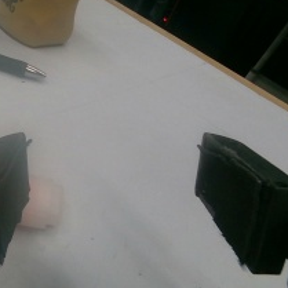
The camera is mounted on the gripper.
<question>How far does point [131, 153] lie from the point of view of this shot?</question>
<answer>20.9 cm</answer>
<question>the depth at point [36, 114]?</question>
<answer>19.7 cm</answer>
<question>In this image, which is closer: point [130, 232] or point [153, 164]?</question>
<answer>point [130, 232]</answer>
